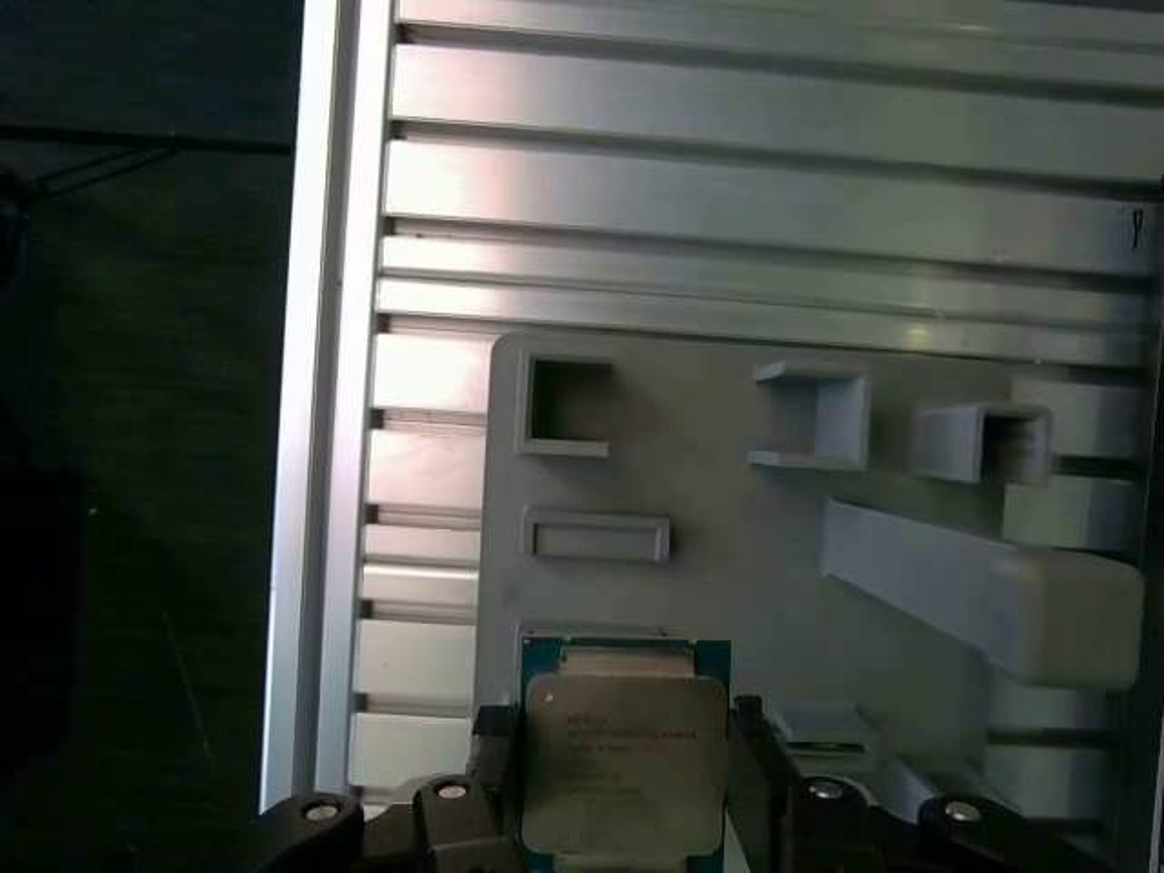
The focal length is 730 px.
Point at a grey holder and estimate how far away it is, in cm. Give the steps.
Location: (833, 391)
Edges: (807, 468), (812, 363)
Apparent size = √((812 − 807)² + (468 − 363)²) = 105 px
Actual size ≈ 3.8 cm
Depth = focal length × actual size / apparent size = 730 × 3.8 / 105 = 26.4 cm
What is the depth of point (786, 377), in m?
0.273
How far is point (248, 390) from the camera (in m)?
1.124
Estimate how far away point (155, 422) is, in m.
1.120
